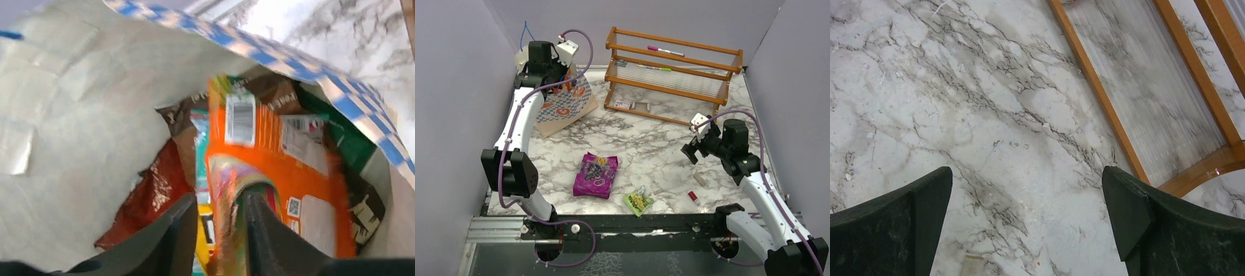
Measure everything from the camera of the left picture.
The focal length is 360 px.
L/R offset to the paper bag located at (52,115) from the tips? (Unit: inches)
For the paper bag located at (52,115): 5.9 in to the left.
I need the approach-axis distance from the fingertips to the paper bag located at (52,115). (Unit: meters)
Approx. 0.141 m.
